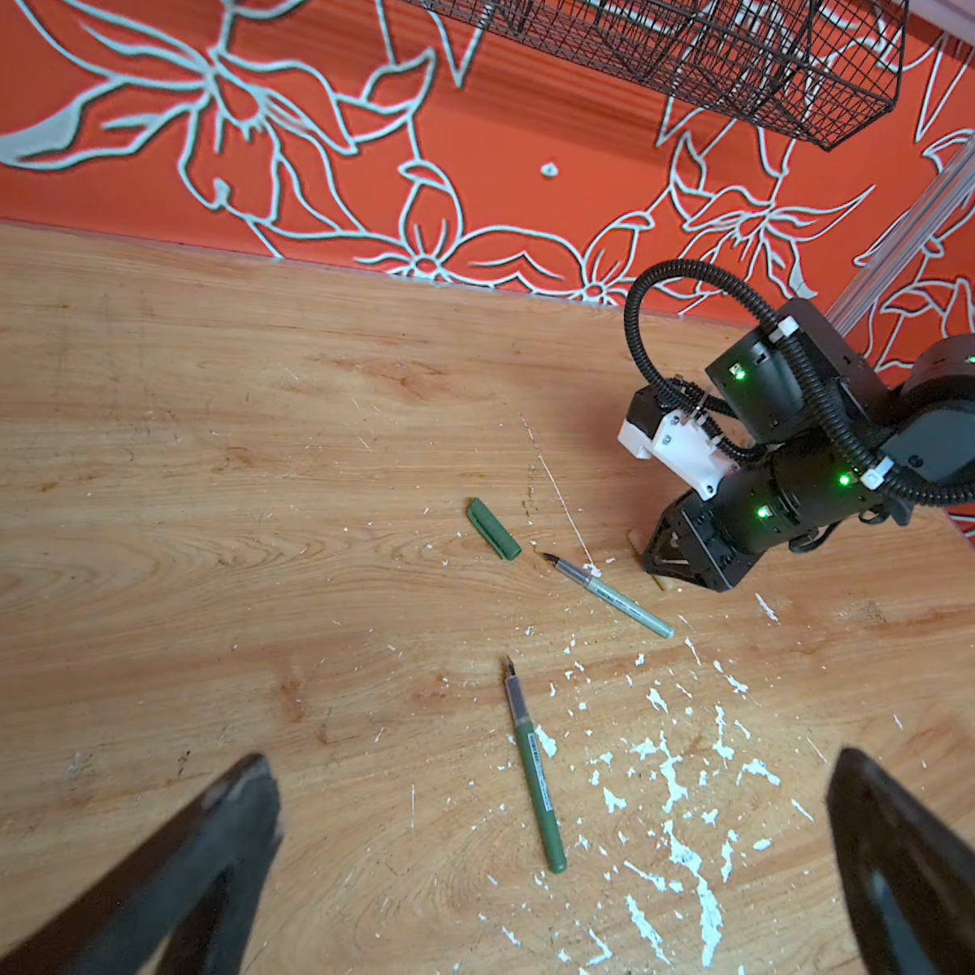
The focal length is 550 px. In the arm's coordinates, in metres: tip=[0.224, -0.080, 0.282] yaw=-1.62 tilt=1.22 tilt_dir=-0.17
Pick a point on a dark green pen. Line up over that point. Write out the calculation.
Dark green pen: at (512, 682)
Spot straight below the gripper: (373, 925)
Offset right in the picture ≈ 0.070 m
Offset up in the picture ≈ 0.127 m
Picture right, in the arm's axes = (cos(yaw), sin(yaw)) = (cos(-1.62), sin(-1.62)) = (-0.049, -0.999)
Picture up, in the arm's axes = (-sin(yaw), cos(yaw)) = (0.999, -0.049)
Move = offset right × picture right + offset up × picture up = 0.070 × (-0.049, -0.999) + 0.127 × (0.999, -0.049) = (0.123, -0.076) m
New position = tip + move = (0.224, -0.080) + (0.123, -0.076) = (0.347, -0.156) m
Distance to move = √(0.123² + (-0.076)²) = 0.145 m
Already lined up (within 0.02 m)? 0.145 ≥ 0.02, so no
